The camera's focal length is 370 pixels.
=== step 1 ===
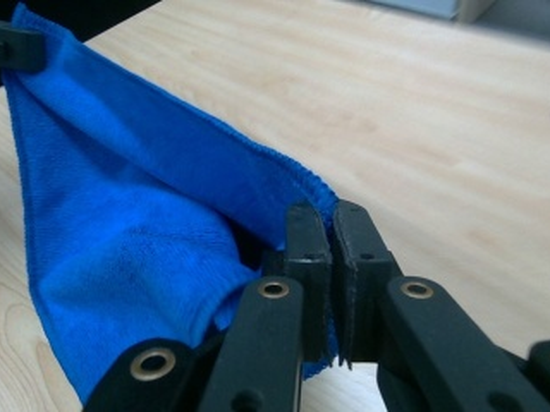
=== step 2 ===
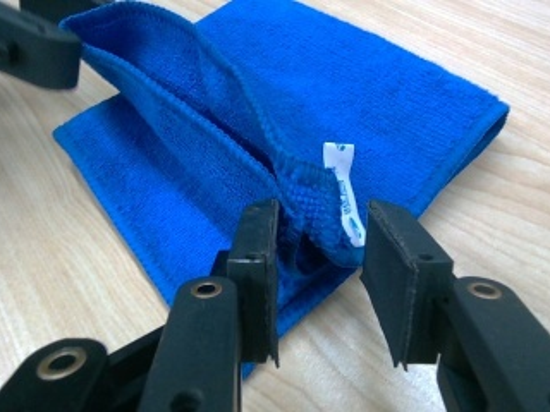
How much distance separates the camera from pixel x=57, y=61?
5.6 in

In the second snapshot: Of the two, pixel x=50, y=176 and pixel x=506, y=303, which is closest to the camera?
Pixel x=506, y=303

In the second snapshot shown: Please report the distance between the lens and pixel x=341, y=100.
6.5 in

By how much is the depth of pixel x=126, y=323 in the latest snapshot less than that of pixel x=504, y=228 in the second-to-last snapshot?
3.7 in

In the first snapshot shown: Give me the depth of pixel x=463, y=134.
11.6 in

